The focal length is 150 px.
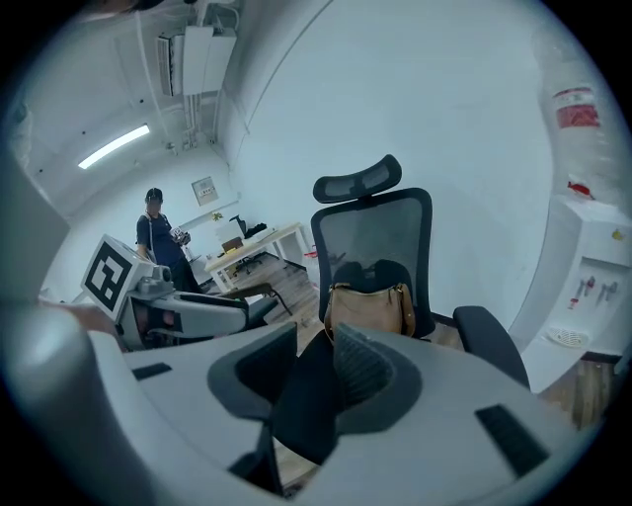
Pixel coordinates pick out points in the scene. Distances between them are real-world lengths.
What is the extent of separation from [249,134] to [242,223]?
5.477ft

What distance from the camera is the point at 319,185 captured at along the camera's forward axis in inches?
23.68

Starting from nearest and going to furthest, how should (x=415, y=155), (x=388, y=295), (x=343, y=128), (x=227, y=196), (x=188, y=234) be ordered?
(x=388, y=295) → (x=415, y=155) → (x=343, y=128) → (x=188, y=234) → (x=227, y=196)

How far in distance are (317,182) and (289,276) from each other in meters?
1.66

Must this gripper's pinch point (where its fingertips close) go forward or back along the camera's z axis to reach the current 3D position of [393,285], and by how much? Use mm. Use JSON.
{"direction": "forward", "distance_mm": 389}

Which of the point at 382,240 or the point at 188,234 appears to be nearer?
the point at 382,240

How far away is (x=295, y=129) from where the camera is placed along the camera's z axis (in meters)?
0.96

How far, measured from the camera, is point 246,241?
4.276ft

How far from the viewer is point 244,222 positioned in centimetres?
280.5

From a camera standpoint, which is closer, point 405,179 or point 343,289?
point 343,289

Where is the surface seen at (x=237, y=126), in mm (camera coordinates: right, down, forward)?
(-1126, -1786, 1620)

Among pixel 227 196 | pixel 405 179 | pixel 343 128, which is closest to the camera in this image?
pixel 405 179

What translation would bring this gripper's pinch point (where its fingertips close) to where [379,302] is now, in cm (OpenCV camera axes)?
(21.9, 11.8, 35.4)

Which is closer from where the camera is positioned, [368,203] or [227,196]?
[368,203]

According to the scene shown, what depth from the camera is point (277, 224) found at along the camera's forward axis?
2019 mm

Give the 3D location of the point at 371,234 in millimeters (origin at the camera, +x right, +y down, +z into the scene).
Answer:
(224, -67, 576)

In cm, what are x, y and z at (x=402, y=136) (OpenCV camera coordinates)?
(39.2, -52.0, 52.1)

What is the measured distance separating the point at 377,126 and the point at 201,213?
3394 mm

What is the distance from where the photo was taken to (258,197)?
2117 millimetres

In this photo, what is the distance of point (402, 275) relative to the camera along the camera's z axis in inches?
19.03

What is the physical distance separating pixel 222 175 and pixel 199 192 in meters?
0.61

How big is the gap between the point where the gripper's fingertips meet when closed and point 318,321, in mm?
1200

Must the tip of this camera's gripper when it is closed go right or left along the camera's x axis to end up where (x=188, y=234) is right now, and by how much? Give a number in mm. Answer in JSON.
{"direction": "left", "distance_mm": 1337}

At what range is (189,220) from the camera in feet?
8.20

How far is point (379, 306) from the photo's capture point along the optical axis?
0.46 metres

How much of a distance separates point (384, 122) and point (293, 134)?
75.3cm

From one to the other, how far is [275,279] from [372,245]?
6.004 feet
